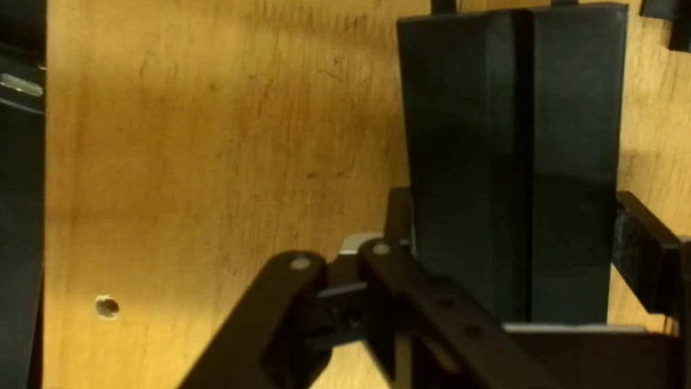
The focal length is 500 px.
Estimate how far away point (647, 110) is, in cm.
18.3
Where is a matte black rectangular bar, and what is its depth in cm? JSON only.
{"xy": [578, 30], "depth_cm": 13.8}
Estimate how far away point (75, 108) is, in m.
0.182
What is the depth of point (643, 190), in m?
0.189
